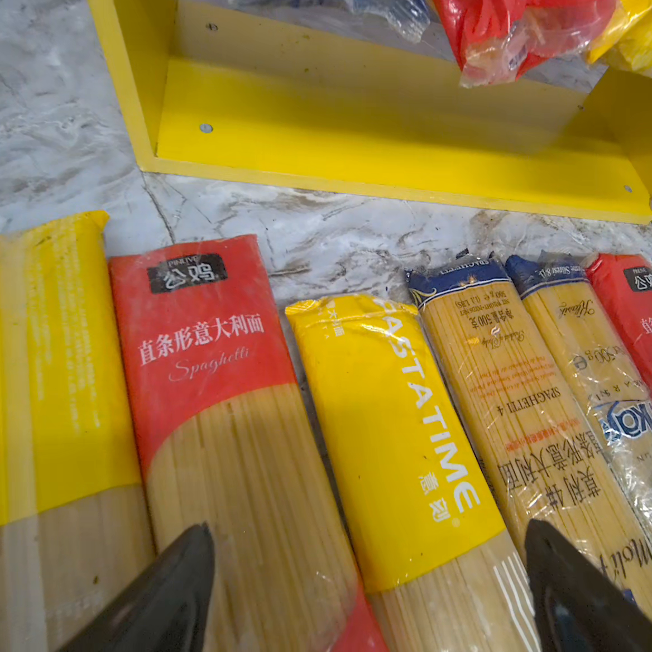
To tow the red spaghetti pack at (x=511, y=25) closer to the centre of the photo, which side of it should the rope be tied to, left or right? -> left
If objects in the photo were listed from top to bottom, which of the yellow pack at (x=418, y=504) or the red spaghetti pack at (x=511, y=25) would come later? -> the yellow pack
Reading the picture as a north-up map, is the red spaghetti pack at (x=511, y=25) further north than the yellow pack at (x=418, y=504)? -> yes
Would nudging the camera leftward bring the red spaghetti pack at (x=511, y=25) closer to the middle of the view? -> no
